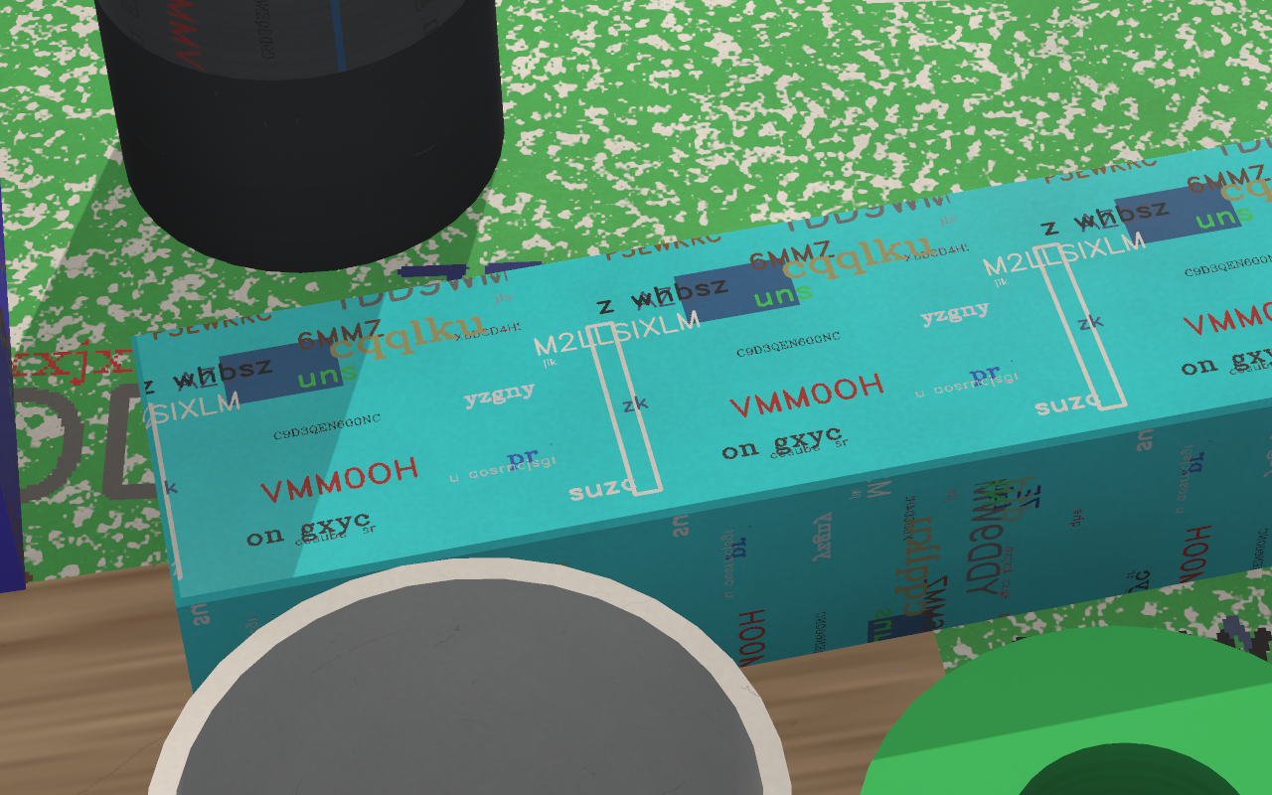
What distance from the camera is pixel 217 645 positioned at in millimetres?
455

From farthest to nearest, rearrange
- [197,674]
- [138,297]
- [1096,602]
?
[138,297] → [1096,602] → [197,674]

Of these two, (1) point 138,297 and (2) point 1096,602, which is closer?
(2) point 1096,602

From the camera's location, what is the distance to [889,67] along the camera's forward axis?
1.848ft

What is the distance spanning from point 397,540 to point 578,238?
0.099 m

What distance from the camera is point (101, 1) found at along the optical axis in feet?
1.691

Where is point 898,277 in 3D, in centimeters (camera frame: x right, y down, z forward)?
(3.6, -1.6, 48.2)

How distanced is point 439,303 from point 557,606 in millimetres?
96

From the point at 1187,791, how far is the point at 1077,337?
6.3 cm

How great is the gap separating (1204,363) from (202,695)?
6.12 inches

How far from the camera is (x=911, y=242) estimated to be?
0.486 meters

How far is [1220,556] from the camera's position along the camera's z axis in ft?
1.601

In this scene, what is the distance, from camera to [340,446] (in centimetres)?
46.4

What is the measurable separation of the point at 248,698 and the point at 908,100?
0.207 metres

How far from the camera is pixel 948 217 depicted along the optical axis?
1.606ft

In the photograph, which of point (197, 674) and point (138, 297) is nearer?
point (197, 674)

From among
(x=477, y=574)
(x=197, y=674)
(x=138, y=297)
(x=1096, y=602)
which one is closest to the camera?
(x=477, y=574)

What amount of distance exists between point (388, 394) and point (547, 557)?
0.108 ft

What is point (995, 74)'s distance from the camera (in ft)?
1.842

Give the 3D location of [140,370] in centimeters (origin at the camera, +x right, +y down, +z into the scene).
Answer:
(-6.6, -0.4, 47.4)

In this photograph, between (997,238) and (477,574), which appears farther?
(997,238)

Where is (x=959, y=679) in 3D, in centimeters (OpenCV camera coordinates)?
(4.2, 3.7, 45.8)

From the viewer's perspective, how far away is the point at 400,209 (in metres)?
0.532
